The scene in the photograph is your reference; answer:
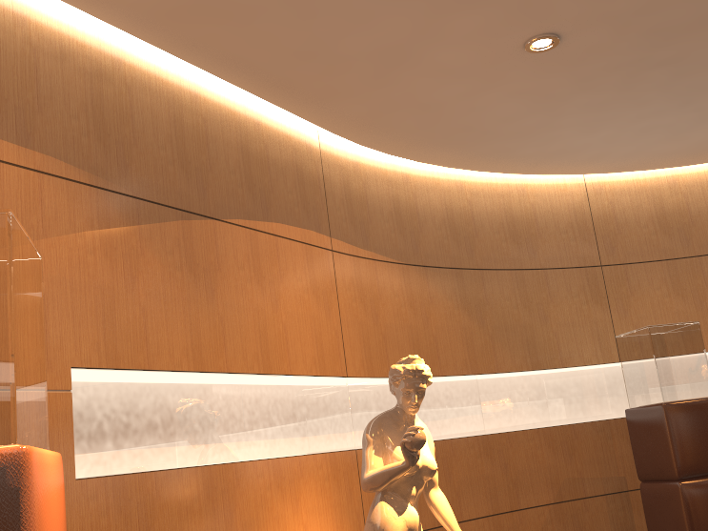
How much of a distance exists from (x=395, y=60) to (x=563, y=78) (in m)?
1.07

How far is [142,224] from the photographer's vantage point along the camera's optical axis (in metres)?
3.65

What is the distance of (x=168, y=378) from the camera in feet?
11.8

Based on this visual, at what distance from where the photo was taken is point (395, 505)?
3.80 m

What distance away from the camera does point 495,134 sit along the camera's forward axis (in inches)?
214

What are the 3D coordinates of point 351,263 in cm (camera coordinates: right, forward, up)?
(-2, 512, 1)

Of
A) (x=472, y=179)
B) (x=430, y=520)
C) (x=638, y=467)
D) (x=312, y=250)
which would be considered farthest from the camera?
(x=472, y=179)

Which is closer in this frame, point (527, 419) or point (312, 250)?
point (312, 250)

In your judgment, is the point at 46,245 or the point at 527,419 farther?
the point at 527,419

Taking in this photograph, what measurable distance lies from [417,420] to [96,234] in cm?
173

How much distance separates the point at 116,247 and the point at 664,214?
4667 mm

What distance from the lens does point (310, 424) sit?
440 cm

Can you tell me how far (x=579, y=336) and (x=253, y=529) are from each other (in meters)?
3.29

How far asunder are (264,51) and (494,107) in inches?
63.0

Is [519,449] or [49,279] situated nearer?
[49,279]

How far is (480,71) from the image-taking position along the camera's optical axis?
4.50 m

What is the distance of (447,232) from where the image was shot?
19.5 ft

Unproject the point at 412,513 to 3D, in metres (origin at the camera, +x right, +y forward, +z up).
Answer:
(0.26, 3.83, -1.12)

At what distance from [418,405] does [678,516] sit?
233 cm

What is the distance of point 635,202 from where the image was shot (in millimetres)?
6642

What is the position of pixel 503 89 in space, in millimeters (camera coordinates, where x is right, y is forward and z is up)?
(847, 4753, 998)

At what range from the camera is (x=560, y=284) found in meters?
6.32

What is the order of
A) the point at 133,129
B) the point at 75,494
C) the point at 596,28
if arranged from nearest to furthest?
the point at 75,494 < the point at 133,129 < the point at 596,28
